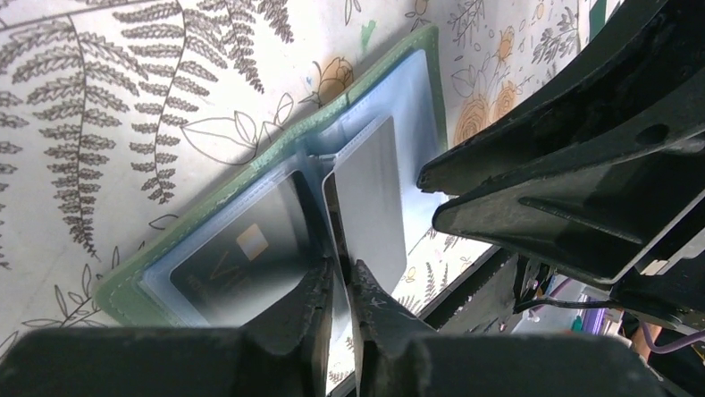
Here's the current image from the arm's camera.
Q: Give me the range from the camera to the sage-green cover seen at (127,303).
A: 0.110 m
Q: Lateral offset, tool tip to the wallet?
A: left: 0.006 m
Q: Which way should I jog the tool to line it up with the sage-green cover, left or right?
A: left
